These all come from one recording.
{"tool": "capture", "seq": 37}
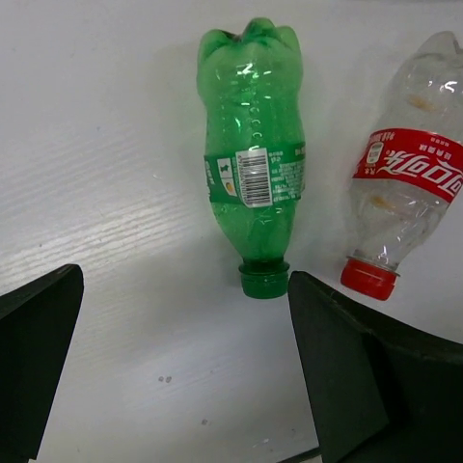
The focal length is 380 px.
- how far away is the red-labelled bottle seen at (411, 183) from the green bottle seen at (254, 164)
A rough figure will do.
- About 3 inches apart.
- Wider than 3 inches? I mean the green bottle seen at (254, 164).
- no
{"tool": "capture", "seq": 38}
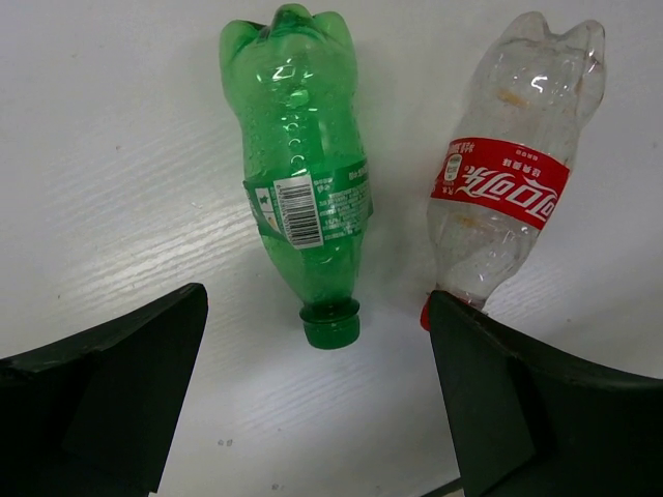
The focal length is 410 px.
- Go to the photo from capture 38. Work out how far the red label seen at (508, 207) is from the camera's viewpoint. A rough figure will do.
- The depth is 7 inches.
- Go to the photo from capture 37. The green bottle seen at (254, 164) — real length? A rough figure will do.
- Roughly 6 inches.
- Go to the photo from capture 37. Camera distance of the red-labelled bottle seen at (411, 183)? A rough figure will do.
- 8 inches, roughly.
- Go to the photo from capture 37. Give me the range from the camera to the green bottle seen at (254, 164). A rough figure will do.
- Estimated at 8 inches.
